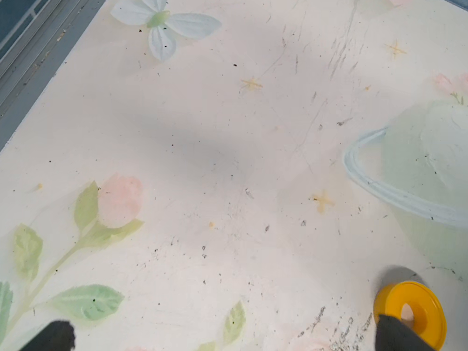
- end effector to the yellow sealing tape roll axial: 13.0 centimetres.
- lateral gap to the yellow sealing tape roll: Right by 16.8 centimetres.
